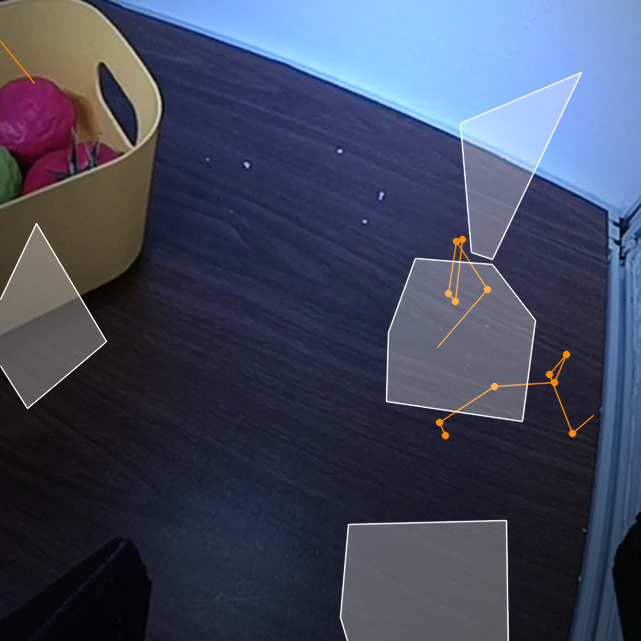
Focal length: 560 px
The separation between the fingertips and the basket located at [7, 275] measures 0.25 metres.
